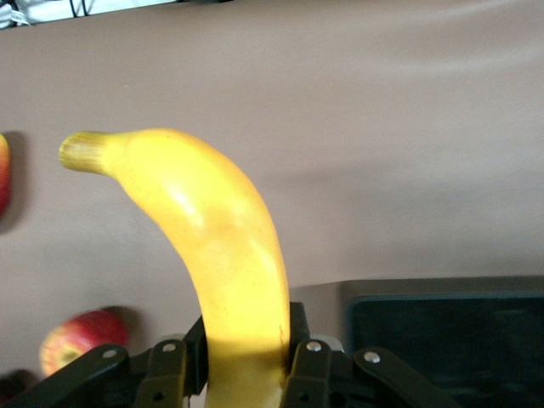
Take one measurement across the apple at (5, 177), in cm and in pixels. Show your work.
Real span ≈ 7.8 cm
Opposite edges: (5, 138), (5, 208)
Span in the image = 208 - 138 = 70 px
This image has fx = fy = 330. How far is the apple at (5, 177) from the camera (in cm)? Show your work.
Depth = focal length · real span / span in the image = 330 · 7.8 / 70 = 36.8 cm
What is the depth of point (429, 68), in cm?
35.6
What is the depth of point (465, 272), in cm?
35.4
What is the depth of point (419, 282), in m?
0.35
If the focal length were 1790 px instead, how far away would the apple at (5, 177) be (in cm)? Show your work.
Depth = focal length · real span / span in the image = 1790 · 7.8 / 70 = 199.5 cm
